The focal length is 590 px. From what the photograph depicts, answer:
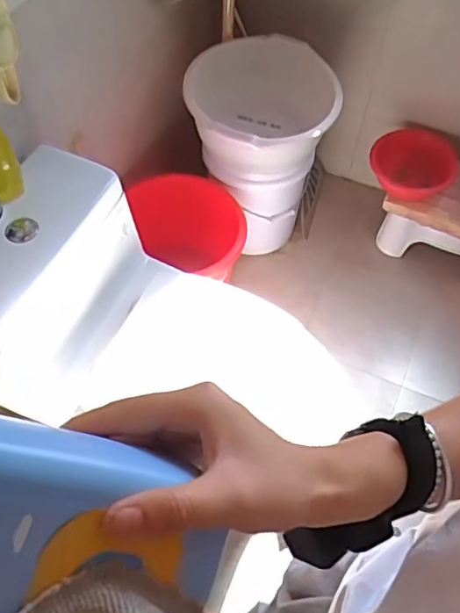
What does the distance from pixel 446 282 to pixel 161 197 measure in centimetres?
96.8

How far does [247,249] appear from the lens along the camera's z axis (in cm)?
186.4

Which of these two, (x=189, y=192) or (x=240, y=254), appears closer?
(x=189, y=192)

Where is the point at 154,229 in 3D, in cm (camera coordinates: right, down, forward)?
(-22.7, -23.3, 179.0)

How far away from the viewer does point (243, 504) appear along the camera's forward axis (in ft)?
0.805

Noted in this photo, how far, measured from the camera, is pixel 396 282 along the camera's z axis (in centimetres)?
194.9

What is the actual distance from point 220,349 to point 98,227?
0.471 m

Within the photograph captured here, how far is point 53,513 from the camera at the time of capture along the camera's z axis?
21.2cm

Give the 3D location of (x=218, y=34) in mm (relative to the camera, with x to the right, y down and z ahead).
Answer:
(-34, -784, 1701)

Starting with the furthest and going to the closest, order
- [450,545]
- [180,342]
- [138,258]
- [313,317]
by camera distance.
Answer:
1. [313,317]
2. [180,342]
3. [138,258]
4. [450,545]

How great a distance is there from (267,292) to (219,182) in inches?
14.31

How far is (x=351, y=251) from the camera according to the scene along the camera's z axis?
79.70 inches

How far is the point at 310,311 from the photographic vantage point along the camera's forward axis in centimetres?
182.5

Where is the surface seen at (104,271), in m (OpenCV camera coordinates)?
(-0.263, -0.073, 1.234)

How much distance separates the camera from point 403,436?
323 mm

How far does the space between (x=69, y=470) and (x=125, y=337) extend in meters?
1.141

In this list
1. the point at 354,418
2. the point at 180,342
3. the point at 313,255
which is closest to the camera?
the point at 180,342

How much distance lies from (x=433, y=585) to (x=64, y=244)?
0.989 metres

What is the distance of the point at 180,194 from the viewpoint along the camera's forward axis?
1.659 metres

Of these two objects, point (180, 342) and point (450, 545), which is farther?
point (180, 342)

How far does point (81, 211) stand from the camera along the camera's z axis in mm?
1177

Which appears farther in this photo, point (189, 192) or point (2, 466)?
point (189, 192)

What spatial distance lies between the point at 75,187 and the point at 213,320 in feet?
1.521
